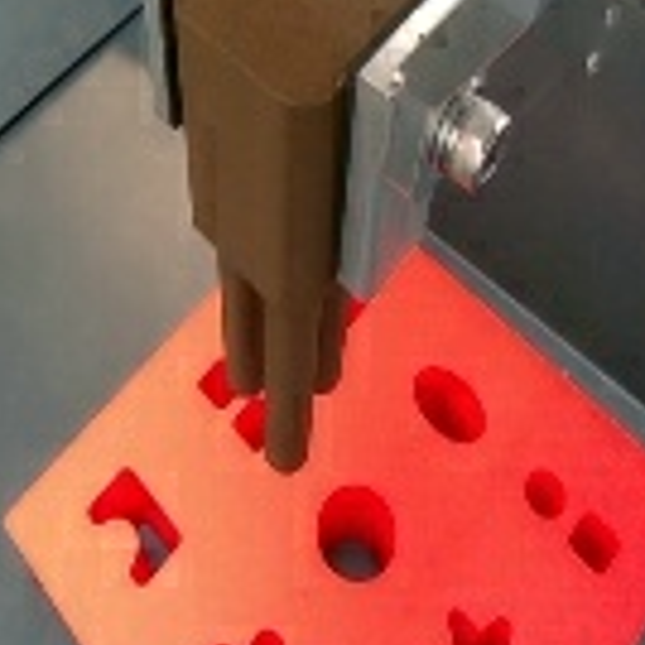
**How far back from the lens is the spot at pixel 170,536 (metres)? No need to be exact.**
Roughly 0.36 m from the viewpoint.

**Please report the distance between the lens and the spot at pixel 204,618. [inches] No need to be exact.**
The camera is 13 in from the spot at pixel 204,618.

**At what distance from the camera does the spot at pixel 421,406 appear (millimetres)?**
It's about 397 mm away.

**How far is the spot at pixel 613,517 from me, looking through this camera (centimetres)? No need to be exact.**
Approximately 35 cm.

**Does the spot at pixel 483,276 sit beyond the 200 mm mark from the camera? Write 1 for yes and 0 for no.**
1

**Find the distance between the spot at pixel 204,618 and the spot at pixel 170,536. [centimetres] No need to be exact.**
4 cm

